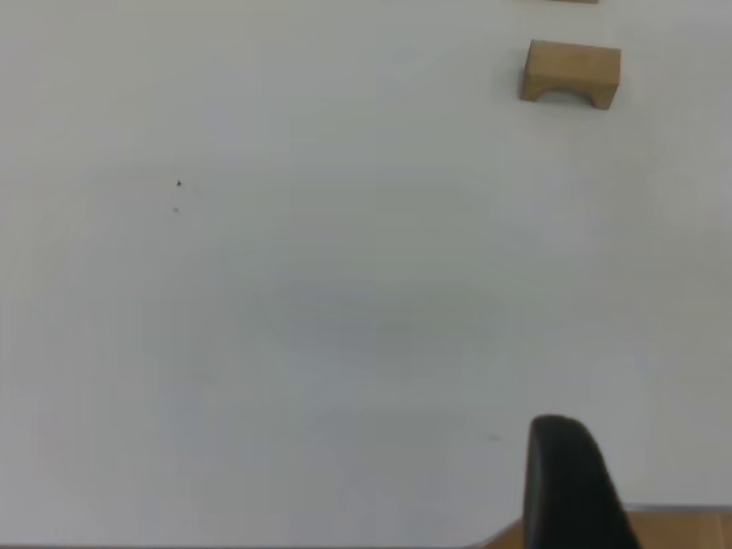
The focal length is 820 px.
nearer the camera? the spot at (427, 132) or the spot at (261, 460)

The spot at (261, 460)

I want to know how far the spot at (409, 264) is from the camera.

535 millimetres

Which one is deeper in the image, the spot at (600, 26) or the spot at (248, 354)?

The spot at (600, 26)

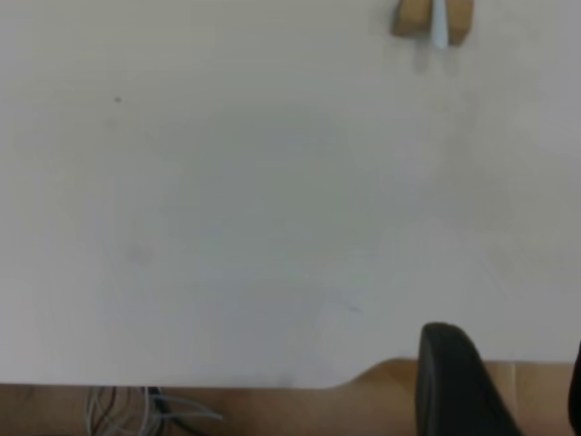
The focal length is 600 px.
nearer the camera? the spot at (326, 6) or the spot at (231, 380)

The spot at (231, 380)

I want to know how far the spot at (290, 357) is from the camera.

468 millimetres

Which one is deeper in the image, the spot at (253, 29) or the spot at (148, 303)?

The spot at (253, 29)

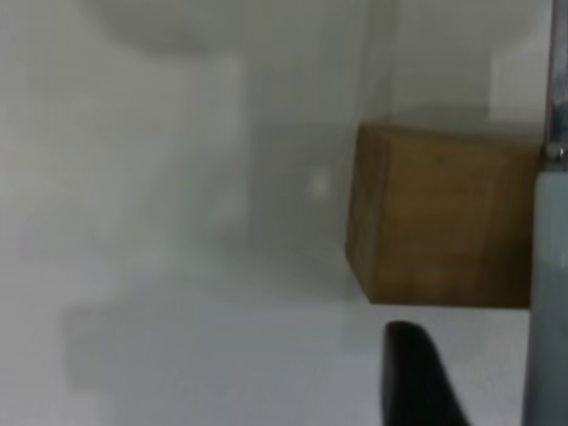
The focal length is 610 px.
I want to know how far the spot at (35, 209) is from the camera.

152 millimetres

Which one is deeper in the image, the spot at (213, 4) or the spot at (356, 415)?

The spot at (356, 415)

